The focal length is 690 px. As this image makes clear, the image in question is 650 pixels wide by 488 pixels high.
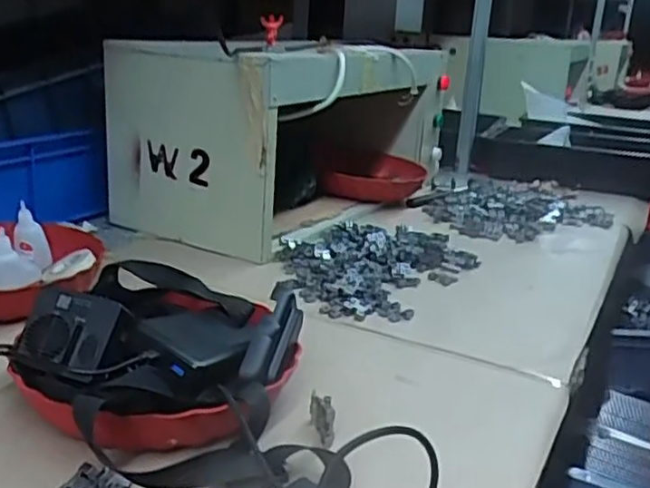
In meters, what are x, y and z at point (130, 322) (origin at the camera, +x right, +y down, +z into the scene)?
(-0.173, 0.069, 0.606)

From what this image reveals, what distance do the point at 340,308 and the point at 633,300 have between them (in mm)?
964

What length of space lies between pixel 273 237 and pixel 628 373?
662 mm

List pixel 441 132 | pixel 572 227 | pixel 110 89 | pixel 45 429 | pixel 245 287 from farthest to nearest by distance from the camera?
pixel 441 132 → pixel 572 227 → pixel 110 89 → pixel 245 287 → pixel 45 429

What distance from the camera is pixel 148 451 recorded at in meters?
0.531

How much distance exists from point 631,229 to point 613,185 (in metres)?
0.245

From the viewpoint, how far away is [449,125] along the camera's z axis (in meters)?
1.754

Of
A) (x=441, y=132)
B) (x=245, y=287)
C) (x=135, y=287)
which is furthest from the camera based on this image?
(x=441, y=132)

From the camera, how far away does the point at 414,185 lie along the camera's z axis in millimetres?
1397

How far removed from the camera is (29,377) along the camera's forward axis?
1.752 feet

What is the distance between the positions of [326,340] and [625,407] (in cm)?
65.8

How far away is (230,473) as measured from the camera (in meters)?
0.492

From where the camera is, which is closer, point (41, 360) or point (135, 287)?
point (41, 360)

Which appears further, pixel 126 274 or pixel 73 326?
pixel 126 274

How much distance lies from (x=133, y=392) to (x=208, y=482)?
0.272ft

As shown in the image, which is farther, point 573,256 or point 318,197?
point 318,197

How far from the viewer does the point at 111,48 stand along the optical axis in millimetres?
1054

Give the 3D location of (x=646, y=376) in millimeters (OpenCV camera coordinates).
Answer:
(557, 230, 1217)

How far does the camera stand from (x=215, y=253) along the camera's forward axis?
3.286 ft

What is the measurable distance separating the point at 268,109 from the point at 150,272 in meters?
0.323

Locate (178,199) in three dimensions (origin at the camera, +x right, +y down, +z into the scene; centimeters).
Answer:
(-22.2, -6.8, 103.9)

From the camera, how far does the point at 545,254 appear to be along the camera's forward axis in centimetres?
110.6

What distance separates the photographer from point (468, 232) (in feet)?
3.889
